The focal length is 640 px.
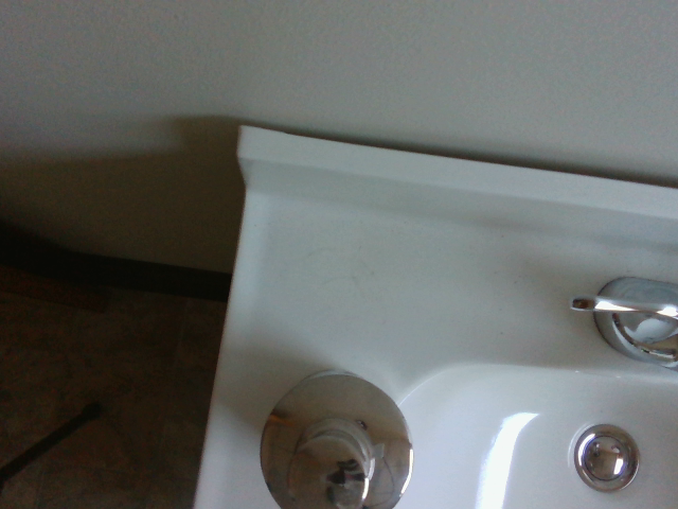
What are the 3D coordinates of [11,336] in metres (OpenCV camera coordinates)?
(-0.625, 0.167, 1.231)

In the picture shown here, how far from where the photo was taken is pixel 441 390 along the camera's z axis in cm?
40.2

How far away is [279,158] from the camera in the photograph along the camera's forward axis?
0.358 meters

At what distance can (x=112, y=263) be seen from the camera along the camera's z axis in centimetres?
115.6

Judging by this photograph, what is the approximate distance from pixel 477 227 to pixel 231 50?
19.8 centimetres

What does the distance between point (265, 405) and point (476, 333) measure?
0.139 meters

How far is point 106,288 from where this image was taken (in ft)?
4.079

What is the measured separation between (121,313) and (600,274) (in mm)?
1015

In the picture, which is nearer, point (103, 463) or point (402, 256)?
point (402, 256)

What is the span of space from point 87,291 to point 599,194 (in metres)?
1.037

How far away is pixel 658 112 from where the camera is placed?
0.304m

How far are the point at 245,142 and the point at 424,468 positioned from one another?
0.224m

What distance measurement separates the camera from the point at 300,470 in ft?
0.739

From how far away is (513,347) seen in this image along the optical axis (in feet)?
1.326

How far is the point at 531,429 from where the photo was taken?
0.413 metres

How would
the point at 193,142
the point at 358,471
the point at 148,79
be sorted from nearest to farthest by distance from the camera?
1. the point at 358,471
2. the point at 148,79
3. the point at 193,142

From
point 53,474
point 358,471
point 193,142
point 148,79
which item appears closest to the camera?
point 358,471

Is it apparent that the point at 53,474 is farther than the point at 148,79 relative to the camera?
Yes

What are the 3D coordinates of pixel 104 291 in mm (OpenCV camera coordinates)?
(-452, 82, 1238)

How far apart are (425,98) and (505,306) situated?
0.157 meters

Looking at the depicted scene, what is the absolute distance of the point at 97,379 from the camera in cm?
122.0

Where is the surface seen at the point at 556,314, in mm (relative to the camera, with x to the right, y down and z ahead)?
(136, 42, 408)

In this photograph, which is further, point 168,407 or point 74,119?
point 168,407
